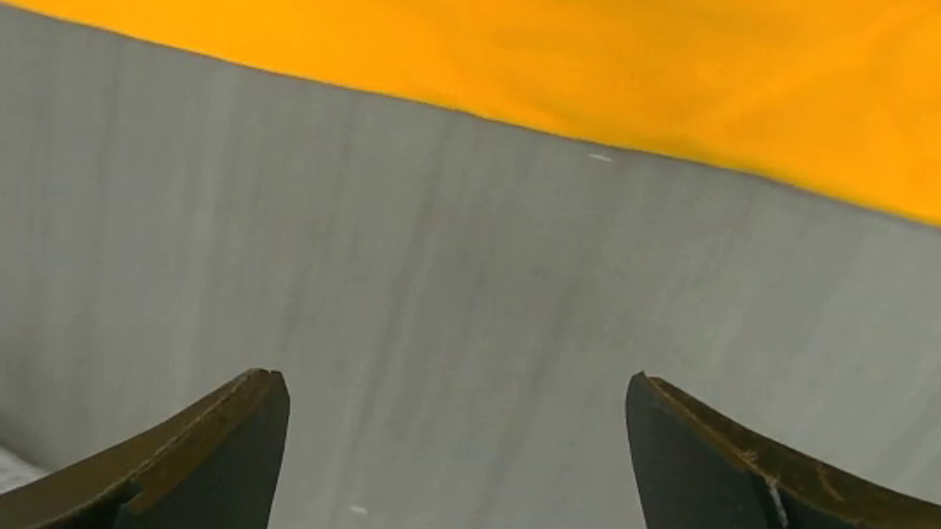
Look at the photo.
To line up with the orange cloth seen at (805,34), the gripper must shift right.
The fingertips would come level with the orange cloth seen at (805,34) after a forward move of 11 centimetres.
